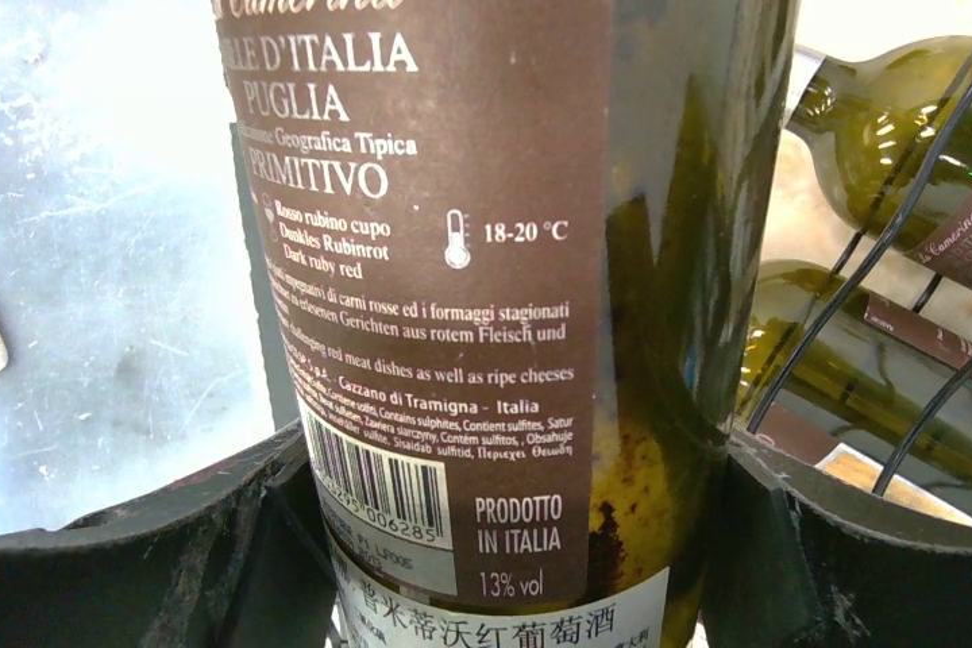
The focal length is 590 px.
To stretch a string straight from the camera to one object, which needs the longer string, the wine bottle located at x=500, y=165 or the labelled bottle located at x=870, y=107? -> the labelled bottle
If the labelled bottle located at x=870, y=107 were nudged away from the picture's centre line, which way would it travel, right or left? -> right
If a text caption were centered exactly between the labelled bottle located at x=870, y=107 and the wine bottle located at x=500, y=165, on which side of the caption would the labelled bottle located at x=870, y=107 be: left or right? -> right
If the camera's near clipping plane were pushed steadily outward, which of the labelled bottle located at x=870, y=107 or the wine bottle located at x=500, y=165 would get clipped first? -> the wine bottle
